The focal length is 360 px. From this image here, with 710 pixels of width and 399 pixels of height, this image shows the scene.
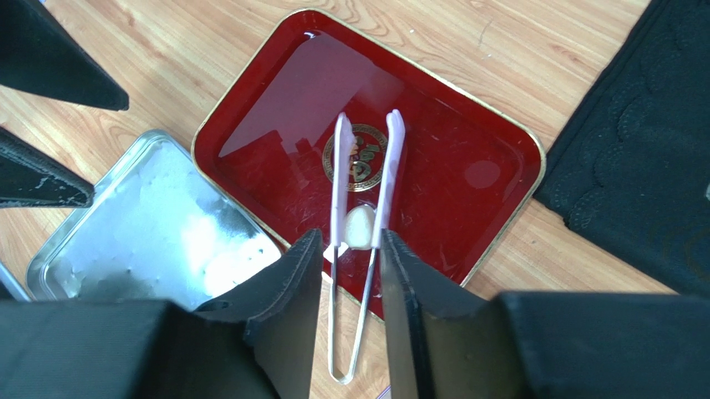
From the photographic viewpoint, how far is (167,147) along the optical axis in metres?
0.32

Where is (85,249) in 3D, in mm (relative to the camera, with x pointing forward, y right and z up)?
(320, -239, -46)

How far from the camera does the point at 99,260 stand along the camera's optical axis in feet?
1.03

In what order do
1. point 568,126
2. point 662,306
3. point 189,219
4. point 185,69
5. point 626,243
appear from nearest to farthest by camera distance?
point 662,306 < point 626,243 < point 568,126 < point 189,219 < point 185,69

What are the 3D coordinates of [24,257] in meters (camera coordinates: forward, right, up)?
(0.333, -0.307, -0.056)

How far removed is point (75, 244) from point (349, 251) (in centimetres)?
25.5

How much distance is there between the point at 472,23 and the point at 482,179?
0.13 m

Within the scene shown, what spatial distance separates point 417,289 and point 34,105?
17.91 inches

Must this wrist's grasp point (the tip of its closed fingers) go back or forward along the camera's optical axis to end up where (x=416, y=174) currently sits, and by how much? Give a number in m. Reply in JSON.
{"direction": "forward", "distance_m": 0.122}

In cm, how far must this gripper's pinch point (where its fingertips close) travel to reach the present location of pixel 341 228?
12.2

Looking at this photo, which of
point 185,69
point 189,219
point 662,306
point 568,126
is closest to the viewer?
point 662,306

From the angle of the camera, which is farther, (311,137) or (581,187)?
(311,137)

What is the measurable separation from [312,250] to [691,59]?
296 millimetres

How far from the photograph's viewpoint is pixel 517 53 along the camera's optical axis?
27.4 cm

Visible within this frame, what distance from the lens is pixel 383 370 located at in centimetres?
25.5

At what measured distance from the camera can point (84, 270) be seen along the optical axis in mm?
316

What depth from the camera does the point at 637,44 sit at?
0.825ft

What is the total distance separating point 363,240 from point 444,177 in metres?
0.08

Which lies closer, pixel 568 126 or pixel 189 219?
pixel 568 126

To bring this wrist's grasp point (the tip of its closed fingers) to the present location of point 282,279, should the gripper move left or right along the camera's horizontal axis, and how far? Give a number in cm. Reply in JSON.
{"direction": "left", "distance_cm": 1.7}

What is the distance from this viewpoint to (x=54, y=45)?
197 mm

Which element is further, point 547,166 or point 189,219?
point 189,219

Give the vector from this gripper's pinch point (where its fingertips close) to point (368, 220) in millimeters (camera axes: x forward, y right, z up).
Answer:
(117, 14, 1)

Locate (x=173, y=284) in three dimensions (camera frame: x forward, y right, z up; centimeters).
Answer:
(29.7, -14.7, -7.2)

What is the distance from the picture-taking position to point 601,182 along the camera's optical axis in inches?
9.36

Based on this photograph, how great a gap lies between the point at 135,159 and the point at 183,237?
91mm

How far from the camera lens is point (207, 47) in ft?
1.09
